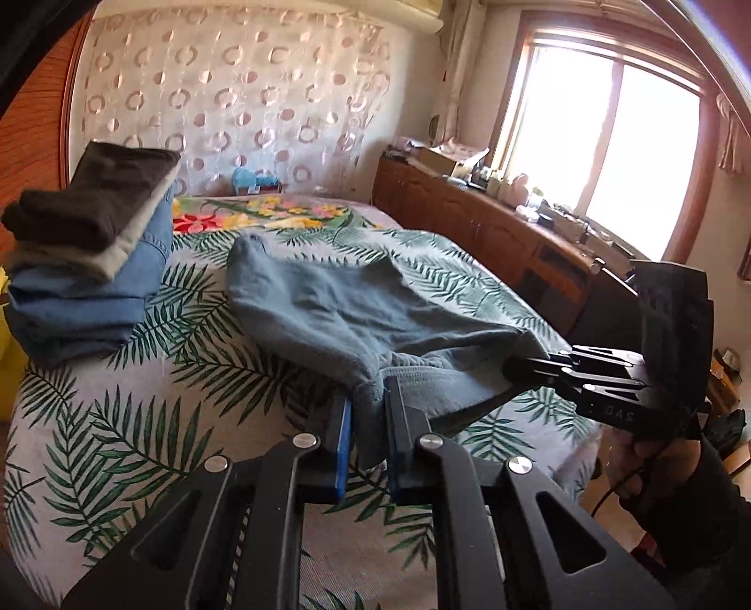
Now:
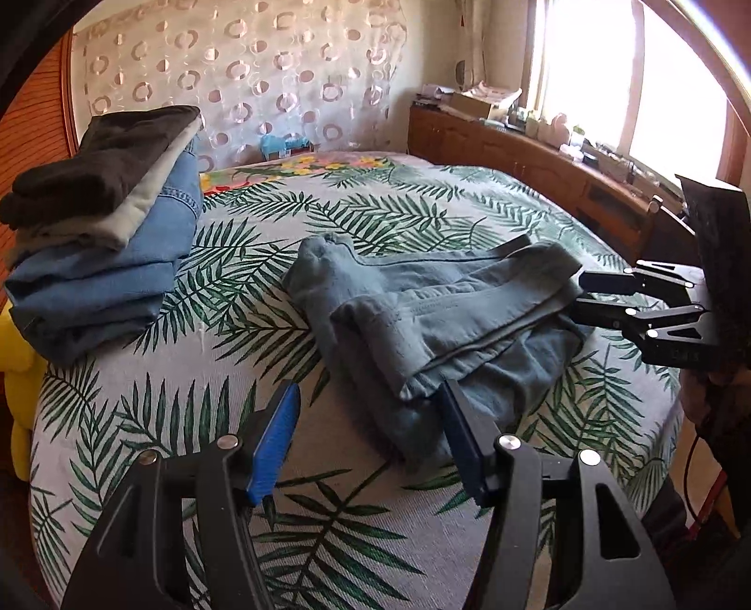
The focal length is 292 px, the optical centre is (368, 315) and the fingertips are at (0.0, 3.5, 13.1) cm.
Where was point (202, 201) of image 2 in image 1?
[171, 244]
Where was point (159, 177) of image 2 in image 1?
[141, 224]
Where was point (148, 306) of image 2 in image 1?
[122, 332]
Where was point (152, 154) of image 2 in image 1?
[137, 202]
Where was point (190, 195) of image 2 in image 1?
[163, 242]
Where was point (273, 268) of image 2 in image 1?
[223, 314]
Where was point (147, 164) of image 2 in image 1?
[132, 211]
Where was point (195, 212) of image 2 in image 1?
[165, 257]
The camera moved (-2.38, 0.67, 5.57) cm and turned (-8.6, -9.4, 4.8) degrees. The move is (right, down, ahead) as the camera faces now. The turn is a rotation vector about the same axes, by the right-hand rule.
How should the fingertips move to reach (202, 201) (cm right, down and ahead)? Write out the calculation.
In image 1: (171, 244)
Lens distortion: too large to triangulate
Estimated depth ≈ 24.3 cm
Right of the camera ≈ -16.8 cm
Down from the camera ≈ -11.6 cm
Offset = (right, down, depth) - fingertips = (-16.8, -11.6, 24.3) - (0.0, 3.5, 13.1) = (-16.8, -15.1, 11.2) cm
If I closed now, would that point be between the fingertips? no
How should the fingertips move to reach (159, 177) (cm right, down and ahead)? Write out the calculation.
In image 1: (141, 224)
Lens distortion: too large to triangulate
Estimated depth ≈ 16.2 cm
Right of the camera ≈ -16.1 cm
Down from the camera ≈ -10.7 cm
Offset = (right, down, depth) - fingertips = (-16.1, -10.7, 16.2) - (0.0, 3.5, 13.1) = (-16.1, -14.2, 3.1) cm
If I closed now, would that point be between the fingertips? no
